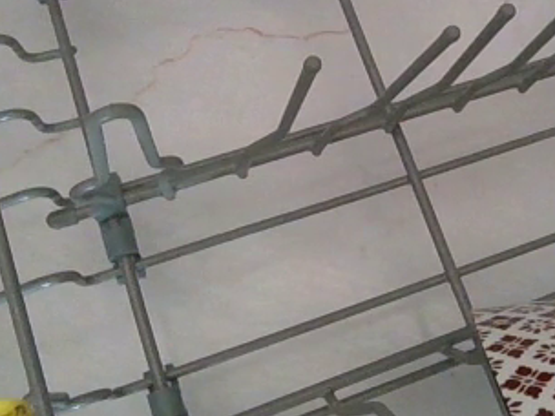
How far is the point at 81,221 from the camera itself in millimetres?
293

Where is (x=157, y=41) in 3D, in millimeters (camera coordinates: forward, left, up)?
(315, 51, 72)

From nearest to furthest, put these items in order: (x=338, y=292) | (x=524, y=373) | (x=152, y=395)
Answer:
(x=524, y=373), (x=152, y=395), (x=338, y=292)

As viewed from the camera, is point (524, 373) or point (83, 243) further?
point (83, 243)

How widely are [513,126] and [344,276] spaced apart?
0.335 feet

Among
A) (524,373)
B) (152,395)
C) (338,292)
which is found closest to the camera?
(524,373)

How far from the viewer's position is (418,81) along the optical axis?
0.312 meters

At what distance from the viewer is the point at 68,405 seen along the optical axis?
0.251 metres

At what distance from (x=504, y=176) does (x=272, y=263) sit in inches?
4.19

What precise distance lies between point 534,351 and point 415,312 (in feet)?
0.348

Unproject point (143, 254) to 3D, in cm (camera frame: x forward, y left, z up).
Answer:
(29.0, 5.2, -1.8)

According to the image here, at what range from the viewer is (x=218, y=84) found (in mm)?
309

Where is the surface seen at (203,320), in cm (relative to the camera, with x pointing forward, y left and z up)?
(28.3, 2.8, -4.3)

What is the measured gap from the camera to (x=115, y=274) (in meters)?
0.285

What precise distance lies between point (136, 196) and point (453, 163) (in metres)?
0.131

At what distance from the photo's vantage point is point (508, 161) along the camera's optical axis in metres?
0.303

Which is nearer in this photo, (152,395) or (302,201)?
(152,395)

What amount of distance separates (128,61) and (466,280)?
16.9 centimetres

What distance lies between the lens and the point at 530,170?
302 mm

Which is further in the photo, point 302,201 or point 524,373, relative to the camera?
point 302,201

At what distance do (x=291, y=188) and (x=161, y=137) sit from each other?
5.8cm

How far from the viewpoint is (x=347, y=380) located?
264 mm

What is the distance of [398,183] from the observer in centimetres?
29.7
